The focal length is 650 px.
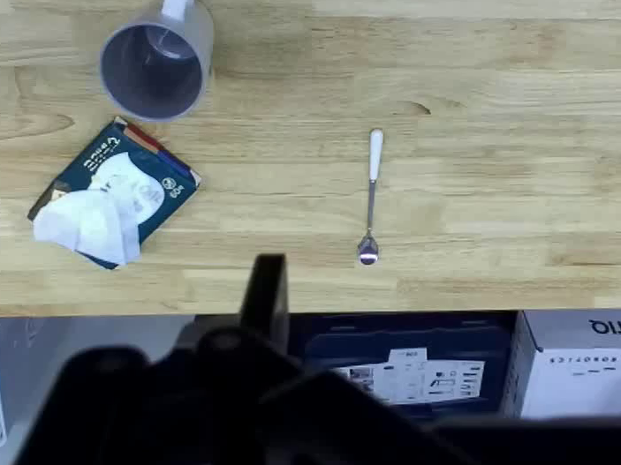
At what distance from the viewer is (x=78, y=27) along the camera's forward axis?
2.053 feet

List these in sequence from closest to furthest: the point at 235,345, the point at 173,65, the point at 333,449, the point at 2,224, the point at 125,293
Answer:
1. the point at 333,449
2. the point at 235,345
3. the point at 173,65
4. the point at 2,224
5. the point at 125,293

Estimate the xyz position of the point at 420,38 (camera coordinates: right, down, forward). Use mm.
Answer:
(109, -193, 629)

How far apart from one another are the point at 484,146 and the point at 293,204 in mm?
222

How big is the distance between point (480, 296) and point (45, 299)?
0.541 metres

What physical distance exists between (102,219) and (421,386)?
0.746 meters

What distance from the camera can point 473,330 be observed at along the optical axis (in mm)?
1150

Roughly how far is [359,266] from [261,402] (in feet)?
2.280

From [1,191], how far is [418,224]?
0.468 m

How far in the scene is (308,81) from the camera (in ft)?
2.151

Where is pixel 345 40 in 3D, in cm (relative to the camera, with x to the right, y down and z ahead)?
(3.5, -19.0, 63.0)

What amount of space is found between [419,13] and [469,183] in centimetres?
20.5

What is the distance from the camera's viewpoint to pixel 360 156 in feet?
2.311

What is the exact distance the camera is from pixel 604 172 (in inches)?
28.17

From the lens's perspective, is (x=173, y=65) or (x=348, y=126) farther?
(x=348, y=126)

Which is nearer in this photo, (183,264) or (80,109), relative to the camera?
(80,109)

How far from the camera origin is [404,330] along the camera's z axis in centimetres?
114.7

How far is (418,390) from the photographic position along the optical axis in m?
1.240

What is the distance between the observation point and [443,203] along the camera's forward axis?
0.739 m

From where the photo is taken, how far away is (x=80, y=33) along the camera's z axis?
629 millimetres

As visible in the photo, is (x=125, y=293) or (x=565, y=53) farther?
(x=125, y=293)

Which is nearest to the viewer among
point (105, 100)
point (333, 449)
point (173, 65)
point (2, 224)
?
point (333, 449)

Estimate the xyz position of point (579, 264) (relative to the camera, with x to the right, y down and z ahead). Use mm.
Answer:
(333, 40, 790)
